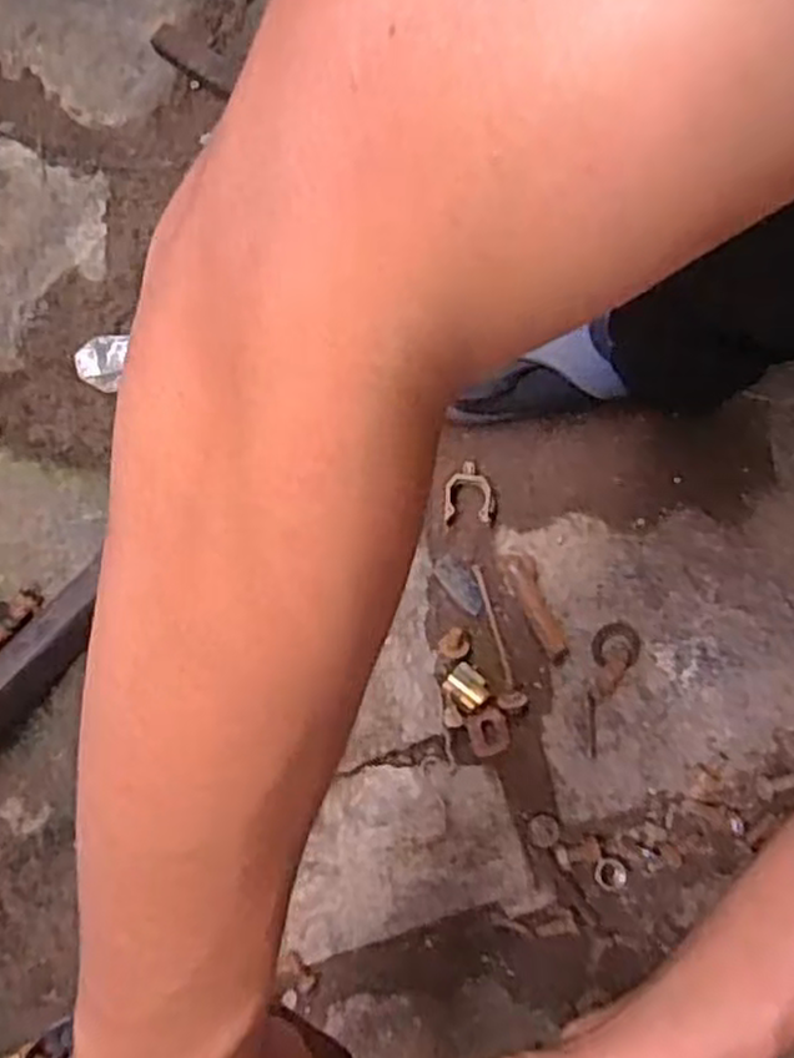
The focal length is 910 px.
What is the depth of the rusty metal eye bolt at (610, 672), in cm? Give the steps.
Edge pixels: (639, 635), (588, 752)
Real size ≈ 7.4 cm
Size in pixels = √((639 - 588)² + (752 - 635)²) = 128 px
Distance from the camera = focal length × real size / size in pixels = 910 × 7.4 / 128 = 52.6 cm
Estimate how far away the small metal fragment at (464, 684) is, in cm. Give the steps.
Edge pixels: (450, 671), (484, 705)
Real size ≈ 2.8 cm
Size in pixels = √((484 - 450)² + (705 - 671)²) = 48 px
Distance from the camera = focal length × real size / size in pixels = 910 × 2.8 / 48 = 53.1 cm
